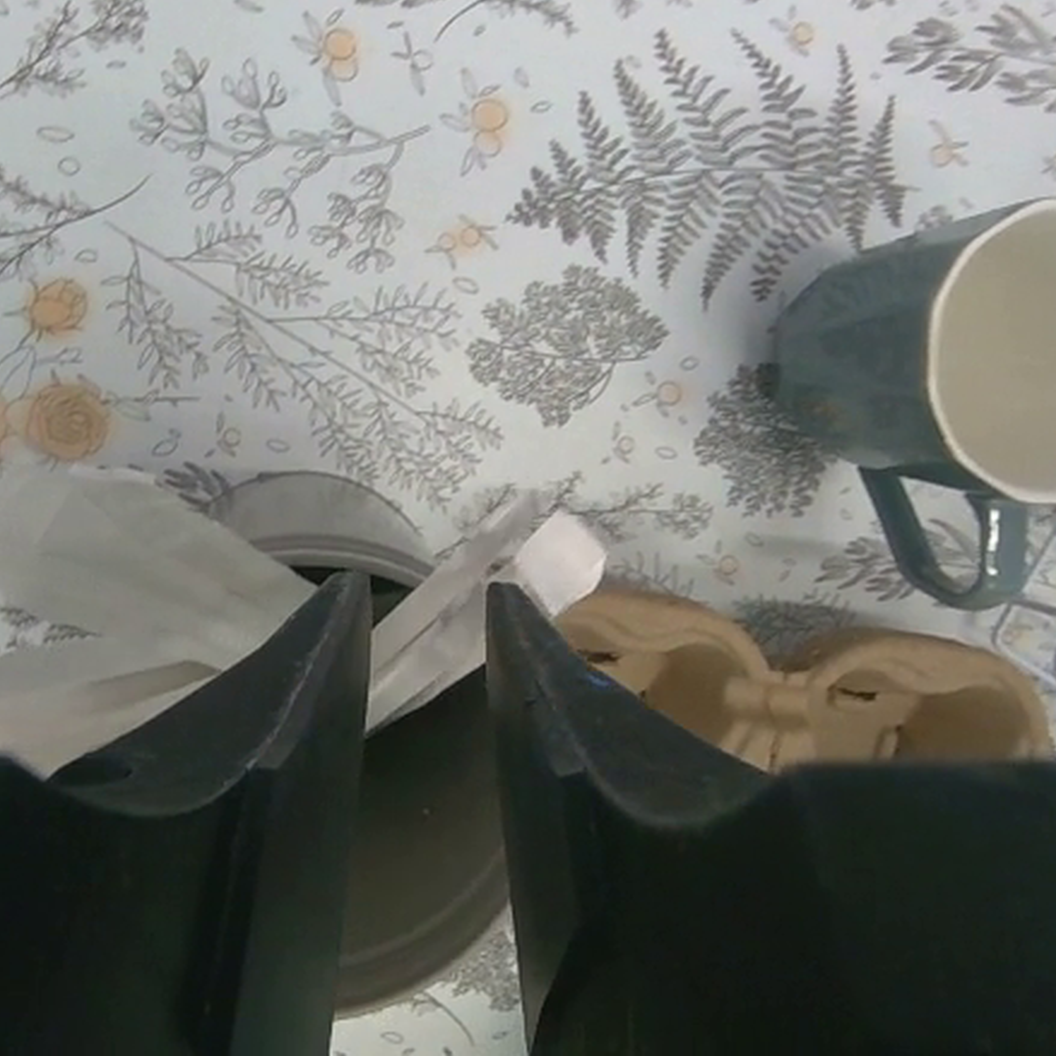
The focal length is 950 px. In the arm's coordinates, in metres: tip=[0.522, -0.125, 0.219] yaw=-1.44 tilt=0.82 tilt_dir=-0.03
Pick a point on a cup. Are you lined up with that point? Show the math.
Cup: pixel (994, 357)
Spot straight below the gripper: (401, 574)
Gap right in the image ≈ 0.183 m
Gap up in the image ≈ 0.048 m
Image right, in the arm's axes = (cos(yaw), sin(yaw)) = (cos(-1.44), sin(-1.44)) = (0.130, -0.991)
Image up, in the arm's axes = (-sin(yaw), cos(yaw)) = (0.991, 0.130)
Move = gap right · image right + gap up · image up = 0.183 · (0.130, -0.991) + 0.048 · (0.991, 0.130) = (0.071, -0.175) m
Goal = tip + move = (0.522, -0.125) + (0.071, -0.175) = (0.593, -0.300) m
Length of the move = √(0.071² + (-0.175)²) = 0.189 m
Lined up (within 0.02 m)? 0.189 ≥ 0.02, so no
